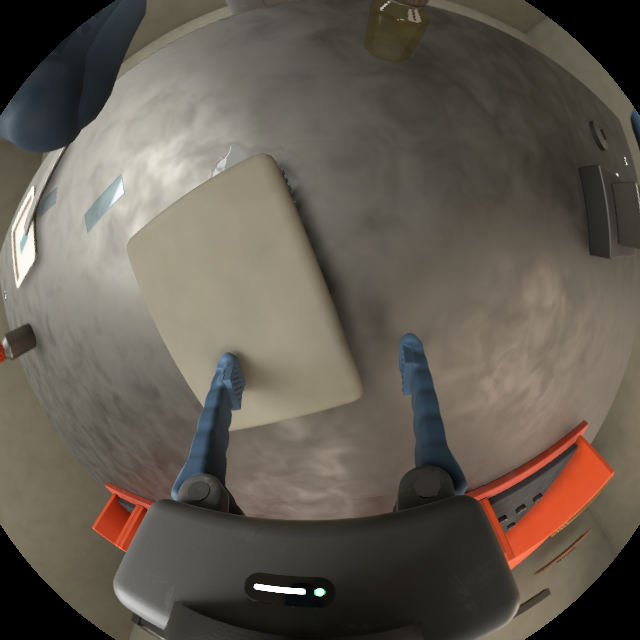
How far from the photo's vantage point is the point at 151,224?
143 mm

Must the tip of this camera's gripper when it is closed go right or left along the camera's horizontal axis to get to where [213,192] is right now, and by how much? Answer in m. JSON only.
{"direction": "left", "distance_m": 0.077}

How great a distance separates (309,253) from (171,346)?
0.14m

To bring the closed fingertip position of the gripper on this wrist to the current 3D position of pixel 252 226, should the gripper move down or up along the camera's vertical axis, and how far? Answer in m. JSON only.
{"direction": "up", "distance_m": 0.097}

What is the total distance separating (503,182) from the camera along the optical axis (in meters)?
0.14

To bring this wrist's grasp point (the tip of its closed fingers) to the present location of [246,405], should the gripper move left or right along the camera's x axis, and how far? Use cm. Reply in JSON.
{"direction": "left", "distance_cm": 6.6}

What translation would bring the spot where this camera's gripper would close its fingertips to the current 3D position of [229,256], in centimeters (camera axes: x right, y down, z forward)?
(-6.4, -7.8, -2.2)

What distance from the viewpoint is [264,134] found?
142mm

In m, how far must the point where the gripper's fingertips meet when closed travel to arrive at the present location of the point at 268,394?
0.05

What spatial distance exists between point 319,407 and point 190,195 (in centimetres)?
20.4

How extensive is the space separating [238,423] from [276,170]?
8.72 inches

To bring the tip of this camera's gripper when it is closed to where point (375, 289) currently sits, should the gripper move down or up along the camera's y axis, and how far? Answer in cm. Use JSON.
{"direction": "up", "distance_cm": 5.7}

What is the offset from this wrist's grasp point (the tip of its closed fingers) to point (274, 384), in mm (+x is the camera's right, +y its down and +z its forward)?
(-37, 21, 8)

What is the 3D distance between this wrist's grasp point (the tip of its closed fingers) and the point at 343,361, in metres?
0.02

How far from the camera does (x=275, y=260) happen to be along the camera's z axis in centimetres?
15.2

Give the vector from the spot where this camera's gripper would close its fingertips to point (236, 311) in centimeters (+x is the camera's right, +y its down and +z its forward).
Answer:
(-6.2, -3.9, -1.0)

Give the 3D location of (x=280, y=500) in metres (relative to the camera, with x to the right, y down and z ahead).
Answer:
(-0.063, 0.287, 0.281)

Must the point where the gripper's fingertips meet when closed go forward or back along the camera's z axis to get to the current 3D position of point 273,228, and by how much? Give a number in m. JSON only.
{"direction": "back", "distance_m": 0.028}

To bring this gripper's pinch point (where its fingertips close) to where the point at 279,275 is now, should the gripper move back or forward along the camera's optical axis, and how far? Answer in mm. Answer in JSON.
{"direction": "back", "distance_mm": 19}

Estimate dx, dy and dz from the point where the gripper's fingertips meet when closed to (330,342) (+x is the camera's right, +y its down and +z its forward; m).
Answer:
(0.009, -0.016, -0.004)
